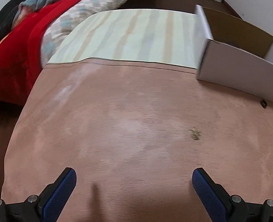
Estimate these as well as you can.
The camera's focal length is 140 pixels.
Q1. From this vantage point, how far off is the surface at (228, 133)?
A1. About 14.6 cm.

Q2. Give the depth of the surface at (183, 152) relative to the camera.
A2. About 14.3 cm.

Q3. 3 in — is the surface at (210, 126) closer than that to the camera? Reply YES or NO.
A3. NO.

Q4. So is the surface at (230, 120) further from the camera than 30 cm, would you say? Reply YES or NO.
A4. NO.

